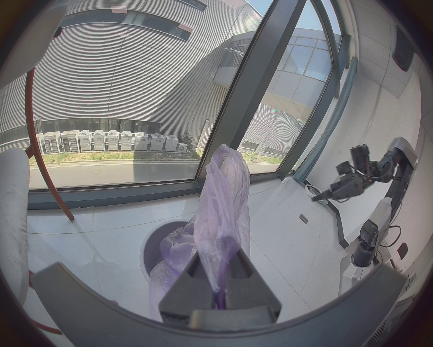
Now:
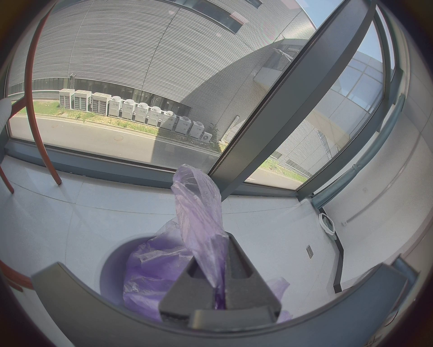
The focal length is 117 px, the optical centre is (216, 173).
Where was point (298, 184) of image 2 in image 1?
[277, 166]
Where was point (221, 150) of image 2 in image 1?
[200, 156]
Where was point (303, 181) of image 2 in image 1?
[281, 161]
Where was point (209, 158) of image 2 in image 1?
[191, 167]
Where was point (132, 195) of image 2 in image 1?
[139, 210]
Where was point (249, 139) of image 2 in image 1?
[218, 141]
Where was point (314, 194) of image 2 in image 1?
[295, 170]
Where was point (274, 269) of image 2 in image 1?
[275, 239]
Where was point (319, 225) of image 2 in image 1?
[307, 196]
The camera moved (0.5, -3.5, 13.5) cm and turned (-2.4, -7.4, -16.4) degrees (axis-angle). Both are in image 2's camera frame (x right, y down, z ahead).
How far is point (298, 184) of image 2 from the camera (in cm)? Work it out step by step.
Same point in image 1: (277, 166)
Lens distortion: too large to triangulate
Depth by eye ≈ 131.9 cm
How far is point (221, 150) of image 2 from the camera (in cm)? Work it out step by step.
Same point in image 1: (200, 156)
Lens distortion: small
With the camera's turn undone = (200, 156) rotated by (2.4, 7.4, 16.4) degrees = (221, 149)
Shift in y = 149 - 150 = -1 px, too small to triangulate
Depth by eye ≈ 59.0 cm
